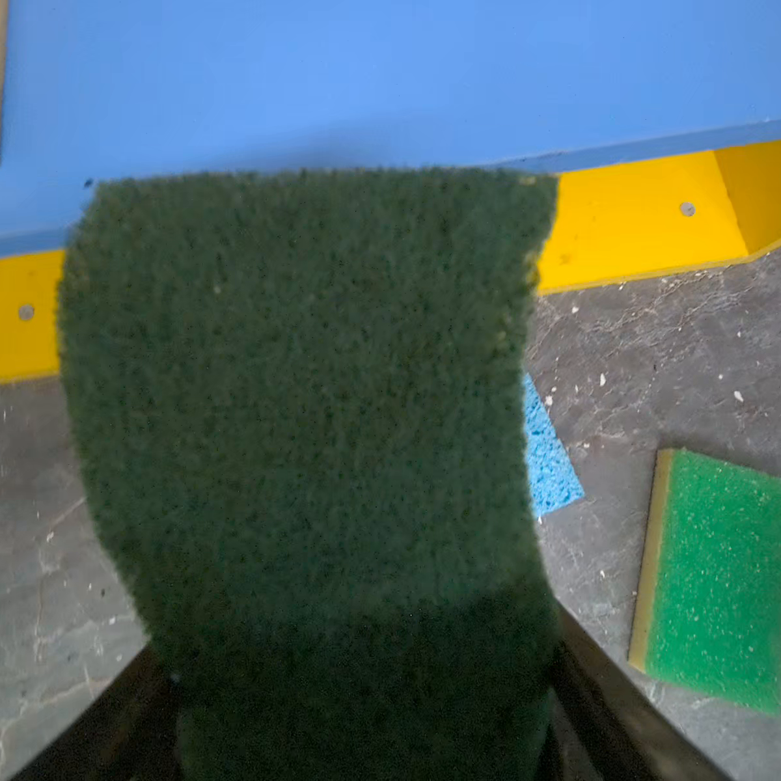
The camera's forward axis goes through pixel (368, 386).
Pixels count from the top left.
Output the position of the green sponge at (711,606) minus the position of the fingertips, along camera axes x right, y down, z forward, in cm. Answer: (18.1, 6.5, 13.7)
